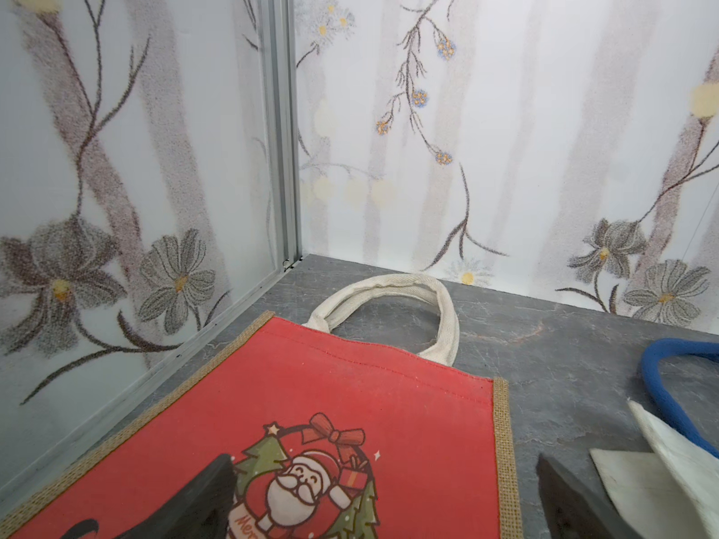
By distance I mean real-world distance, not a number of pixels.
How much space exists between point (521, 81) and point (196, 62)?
0.380 metres

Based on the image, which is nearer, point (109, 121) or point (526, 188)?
point (109, 121)

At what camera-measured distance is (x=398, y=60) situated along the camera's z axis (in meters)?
0.391

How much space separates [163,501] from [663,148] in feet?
1.901

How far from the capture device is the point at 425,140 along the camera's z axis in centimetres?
41.8

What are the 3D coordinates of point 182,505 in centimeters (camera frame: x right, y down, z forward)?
(-4.1, 5.2, 7.6)

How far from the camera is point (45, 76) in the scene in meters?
0.233

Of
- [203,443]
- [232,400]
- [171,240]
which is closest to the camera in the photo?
[203,443]

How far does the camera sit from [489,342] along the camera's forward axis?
1.065ft

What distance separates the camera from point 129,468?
19.9 cm

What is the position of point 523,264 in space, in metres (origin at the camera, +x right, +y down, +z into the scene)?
(0.249, -0.007, 0.433)

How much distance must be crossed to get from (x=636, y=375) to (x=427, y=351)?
0.222m

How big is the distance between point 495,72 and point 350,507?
44.5cm

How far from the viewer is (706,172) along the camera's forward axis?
33.7cm

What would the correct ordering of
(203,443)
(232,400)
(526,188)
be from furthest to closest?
(526,188), (232,400), (203,443)

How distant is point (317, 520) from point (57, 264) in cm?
26.3

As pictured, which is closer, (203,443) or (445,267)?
(203,443)

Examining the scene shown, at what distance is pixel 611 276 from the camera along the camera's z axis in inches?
16.26

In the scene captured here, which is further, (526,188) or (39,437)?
(526,188)

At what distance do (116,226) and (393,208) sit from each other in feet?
1.079

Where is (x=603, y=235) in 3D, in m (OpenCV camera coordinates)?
(0.348, -0.045, 0.397)

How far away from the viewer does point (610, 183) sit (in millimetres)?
372

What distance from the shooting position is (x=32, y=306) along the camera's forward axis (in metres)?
0.245
